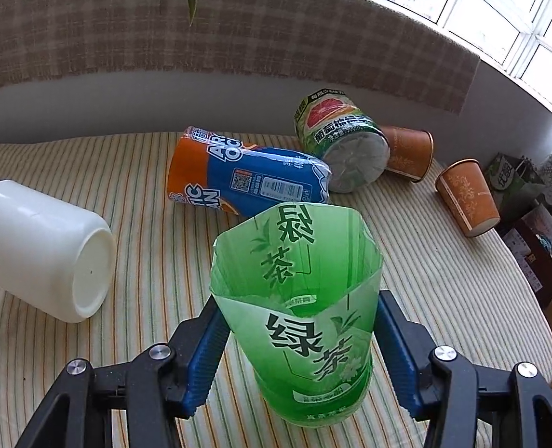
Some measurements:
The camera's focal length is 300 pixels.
**closer one? pixel (149, 207) / pixel (304, 228)**
pixel (304, 228)

**closer one? pixel (96, 138) / pixel (426, 368)**
pixel (426, 368)

**closer one? pixel (498, 256) / pixel (505, 329)**
pixel (505, 329)

**Estimate how far from the lens pixel (372, 200) is.**
32.6 cm

**how far between pixel (372, 200) and pixel (505, 329)**
22.3 cm

